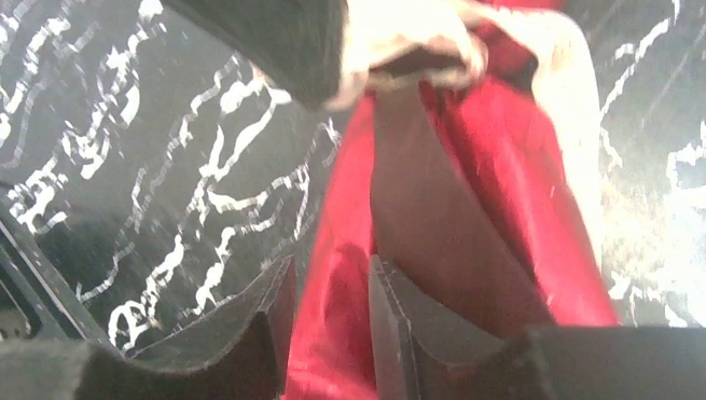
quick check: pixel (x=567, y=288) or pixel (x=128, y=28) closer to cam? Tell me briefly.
The nearer one is pixel (x=567, y=288).
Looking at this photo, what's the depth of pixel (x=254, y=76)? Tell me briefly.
Pixel (x=254, y=76) sits about 28.6 cm away.
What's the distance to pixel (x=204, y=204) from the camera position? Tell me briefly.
29.1 cm, roughly.
